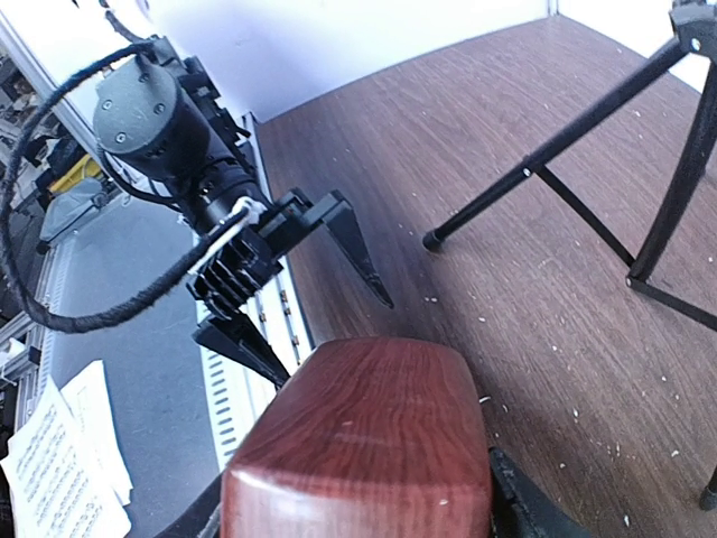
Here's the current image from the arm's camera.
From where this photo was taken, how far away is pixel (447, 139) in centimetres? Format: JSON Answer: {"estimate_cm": 48}
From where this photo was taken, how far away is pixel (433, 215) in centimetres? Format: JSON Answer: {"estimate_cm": 42}
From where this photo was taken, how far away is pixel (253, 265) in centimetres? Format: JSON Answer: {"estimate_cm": 16}
